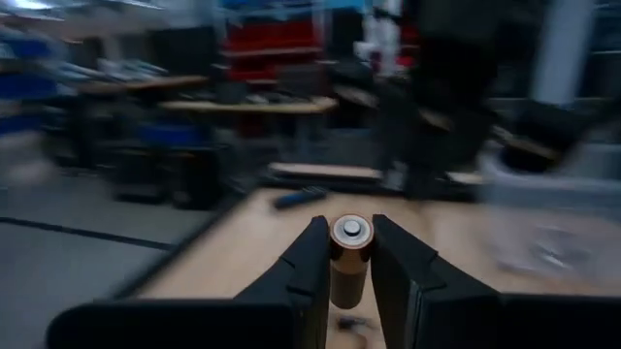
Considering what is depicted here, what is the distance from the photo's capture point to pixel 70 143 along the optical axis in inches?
134.71

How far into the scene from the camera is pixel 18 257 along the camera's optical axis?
204.3cm

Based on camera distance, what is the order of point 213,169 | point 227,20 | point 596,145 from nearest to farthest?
point 596,145 < point 213,169 < point 227,20

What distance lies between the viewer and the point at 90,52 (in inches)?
175.90

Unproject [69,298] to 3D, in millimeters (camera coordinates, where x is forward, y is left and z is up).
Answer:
(1655, 1295, -644)

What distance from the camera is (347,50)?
11.604 feet

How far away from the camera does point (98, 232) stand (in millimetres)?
2308

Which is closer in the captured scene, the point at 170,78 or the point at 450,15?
the point at 450,15

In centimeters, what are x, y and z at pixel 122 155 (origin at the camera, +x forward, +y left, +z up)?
(269.3, 163.8, 18.7)

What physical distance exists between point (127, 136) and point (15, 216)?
116.9 centimetres

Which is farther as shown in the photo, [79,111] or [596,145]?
[79,111]

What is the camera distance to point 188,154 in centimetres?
244.9

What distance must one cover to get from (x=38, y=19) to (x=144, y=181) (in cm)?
363.4

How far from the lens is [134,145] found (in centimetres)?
266.9

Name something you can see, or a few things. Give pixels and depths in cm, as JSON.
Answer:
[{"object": "copper-and-black battery", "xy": [349, 269], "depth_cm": 10.1}, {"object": "silver cap", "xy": [351, 230], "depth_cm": 9.4}]

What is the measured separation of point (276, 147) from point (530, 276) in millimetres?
3491

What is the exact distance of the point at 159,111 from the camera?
3.43m

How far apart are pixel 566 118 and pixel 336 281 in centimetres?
20.1
